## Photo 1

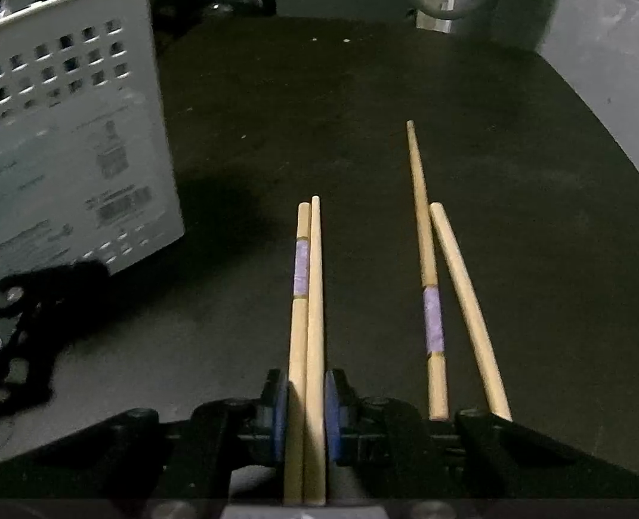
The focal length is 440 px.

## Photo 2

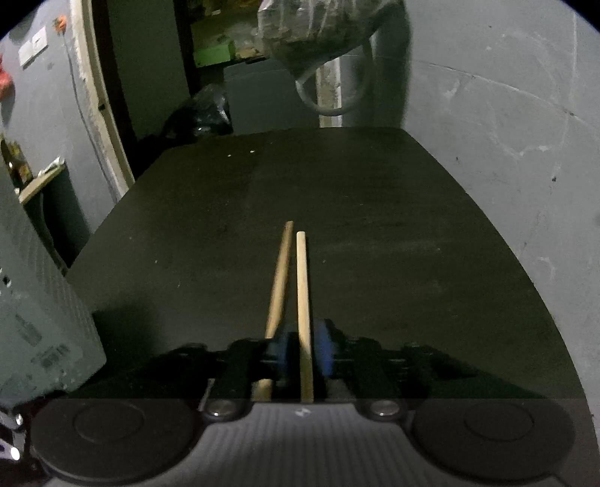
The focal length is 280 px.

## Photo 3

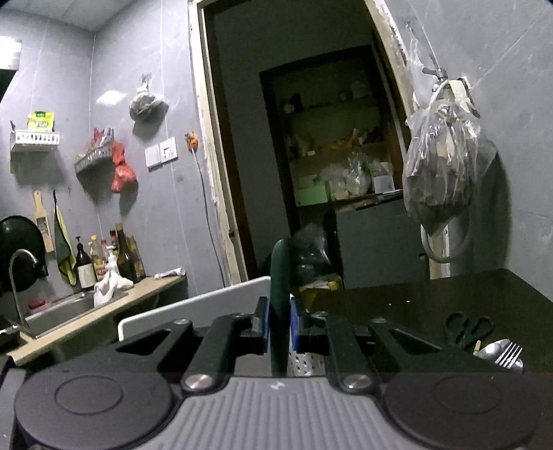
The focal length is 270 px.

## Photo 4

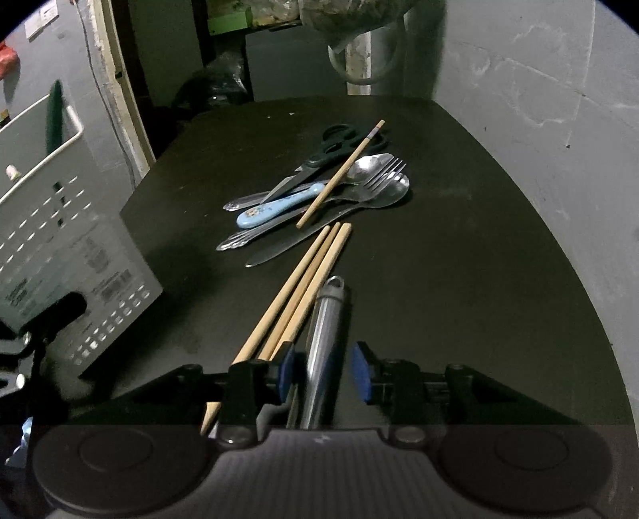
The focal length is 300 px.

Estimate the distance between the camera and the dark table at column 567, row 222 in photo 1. The depth of the dark table at column 567, row 222 in photo 1 is 10.6 in.
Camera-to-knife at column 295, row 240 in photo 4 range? The distance from the camera to the knife at column 295, row 240 in photo 4 comes out to 9.5 in.
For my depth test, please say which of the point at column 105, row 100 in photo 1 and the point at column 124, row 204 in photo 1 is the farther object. Of the point at column 105, row 100 in photo 1 and the point at column 124, row 204 in photo 1, the camera is farther from the point at column 124, row 204 in photo 1.
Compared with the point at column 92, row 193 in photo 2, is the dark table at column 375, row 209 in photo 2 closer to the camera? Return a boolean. true
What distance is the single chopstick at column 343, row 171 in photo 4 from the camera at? The z-distance from the camera to the single chopstick at column 343, row 171 in photo 4 is 11.1 in.
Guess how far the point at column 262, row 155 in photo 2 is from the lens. The point at column 262, row 155 in photo 2 sits 16.4 in from the camera.
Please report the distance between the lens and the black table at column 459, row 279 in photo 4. Relative to the camera, the black table at column 459, row 279 in photo 4 sits at a depth of 8.2 in.
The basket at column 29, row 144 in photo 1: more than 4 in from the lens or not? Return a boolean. true
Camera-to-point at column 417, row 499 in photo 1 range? From where the picture was taken, the point at column 417, row 499 in photo 1 is about 2.4 in away.
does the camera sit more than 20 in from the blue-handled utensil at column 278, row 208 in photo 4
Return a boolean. false
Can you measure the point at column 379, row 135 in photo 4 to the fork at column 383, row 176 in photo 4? The Euclidean distance from the point at column 379, row 135 in photo 4 to the fork at column 383, row 176 in photo 4 measures 5.1 in.
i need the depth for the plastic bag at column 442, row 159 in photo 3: The plastic bag at column 442, row 159 in photo 3 lies at roughly 18.2 in from the camera.
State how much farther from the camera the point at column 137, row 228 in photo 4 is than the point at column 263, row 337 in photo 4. How much farther the point at column 137, row 228 in photo 4 is than the point at column 263, row 337 in photo 4 from the camera: 3.6 in.
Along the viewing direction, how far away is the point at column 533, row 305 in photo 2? The z-distance from the camera to the point at column 533, row 305 in photo 2 is 6.9 in.
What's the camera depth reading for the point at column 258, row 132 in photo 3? The distance between the lens and the point at column 258, row 132 in photo 3 is 83.0 in.
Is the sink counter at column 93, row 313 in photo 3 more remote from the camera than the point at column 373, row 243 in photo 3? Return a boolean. false
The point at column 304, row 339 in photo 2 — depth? Seen from the camera, the point at column 304, row 339 in photo 2 lies at a depth of 6.4 in.
